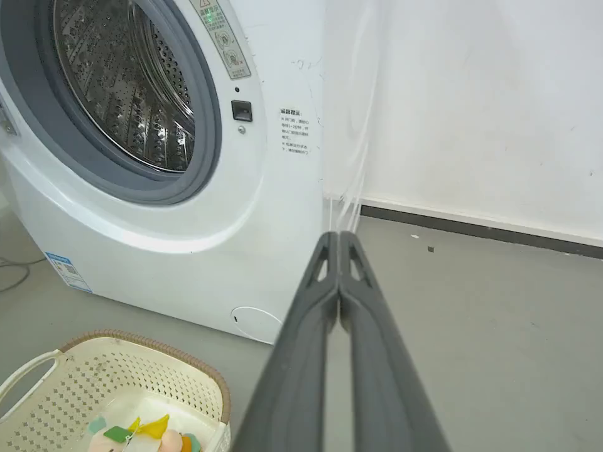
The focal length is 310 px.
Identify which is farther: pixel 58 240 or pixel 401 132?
pixel 401 132

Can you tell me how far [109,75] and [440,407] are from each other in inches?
33.65

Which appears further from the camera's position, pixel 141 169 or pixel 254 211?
pixel 141 169

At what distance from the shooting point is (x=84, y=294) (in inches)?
30.91

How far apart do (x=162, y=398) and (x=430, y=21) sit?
90.5cm

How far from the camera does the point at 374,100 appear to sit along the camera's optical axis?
77.5 cm

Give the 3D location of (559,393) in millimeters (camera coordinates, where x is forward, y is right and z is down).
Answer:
(542, 501, 328)

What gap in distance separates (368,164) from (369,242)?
0.229 meters

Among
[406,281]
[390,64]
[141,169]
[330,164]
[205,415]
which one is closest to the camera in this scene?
[330,164]

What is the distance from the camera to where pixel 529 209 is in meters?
0.799

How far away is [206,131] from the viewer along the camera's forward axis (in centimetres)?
38.7

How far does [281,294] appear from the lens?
20.01 inches

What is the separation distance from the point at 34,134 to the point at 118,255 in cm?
23.2

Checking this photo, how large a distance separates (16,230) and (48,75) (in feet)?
2.339

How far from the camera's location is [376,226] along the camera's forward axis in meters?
0.957

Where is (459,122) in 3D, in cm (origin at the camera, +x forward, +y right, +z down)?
(73.5, 39.5, -26.0)

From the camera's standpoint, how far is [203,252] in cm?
50.5

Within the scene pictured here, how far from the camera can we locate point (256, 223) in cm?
42.7

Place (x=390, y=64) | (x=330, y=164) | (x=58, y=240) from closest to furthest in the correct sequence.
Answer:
(x=330, y=164) < (x=58, y=240) < (x=390, y=64)

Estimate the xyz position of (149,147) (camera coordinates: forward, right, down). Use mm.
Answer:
(617, -288, -150)

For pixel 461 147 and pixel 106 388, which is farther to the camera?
pixel 461 147

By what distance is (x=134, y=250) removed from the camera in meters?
0.569

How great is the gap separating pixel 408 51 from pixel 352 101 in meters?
0.366
